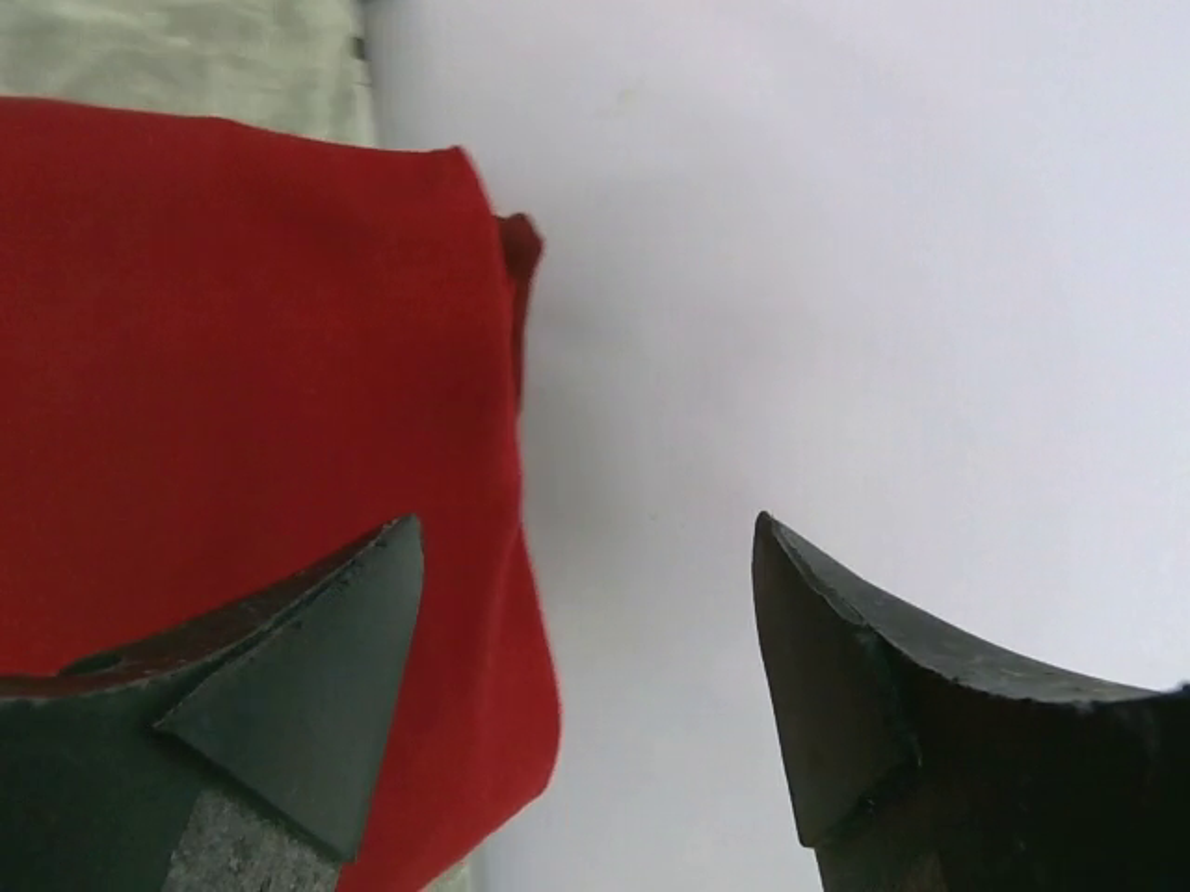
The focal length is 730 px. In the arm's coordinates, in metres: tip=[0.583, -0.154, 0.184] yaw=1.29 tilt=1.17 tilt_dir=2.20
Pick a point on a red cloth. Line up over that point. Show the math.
Red cloth: pixel (240, 335)
Where the gripper would land: (304, 494)
Offset right in the image: about -0.016 m
Offset up in the image: about 0.044 m
Image right, in the arm's axes = (cos(yaw), sin(yaw)) = (cos(1.29), sin(1.29)) = (0.277, 0.961)
Image up, in the arm's axes = (-sin(yaw), cos(yaw)) = (-0.961, 0.277)
Move = offset right * image right + offset up * image up = -0.016 * (0.277, 0.961) + 0.044 * (-0.961, 0.277) = (-0.047, -0.003) m
New position = tip + move = (0.583, -0.154) + (-0.047, -0.003) = (0.536, -0.157) m
Length of the move = sqrt((-0.047)^2 + (-0.003)^2) = 0.047 m
Lined up before moving (within 0.02 m)? 0.047 >= 0.02, so no
